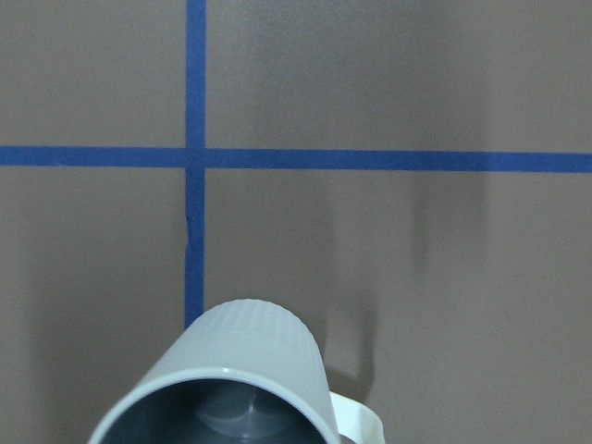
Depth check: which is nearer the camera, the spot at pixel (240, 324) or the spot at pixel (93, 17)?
spot at pixel (240, 324)
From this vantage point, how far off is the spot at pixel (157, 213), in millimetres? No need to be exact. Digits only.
220
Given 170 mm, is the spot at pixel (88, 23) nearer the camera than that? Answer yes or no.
no
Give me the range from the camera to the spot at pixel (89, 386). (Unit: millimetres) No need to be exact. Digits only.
226
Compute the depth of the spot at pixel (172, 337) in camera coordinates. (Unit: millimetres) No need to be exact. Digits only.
225
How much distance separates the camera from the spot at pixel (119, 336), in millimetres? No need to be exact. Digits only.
225
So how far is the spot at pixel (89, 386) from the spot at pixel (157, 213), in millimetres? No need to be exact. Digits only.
100
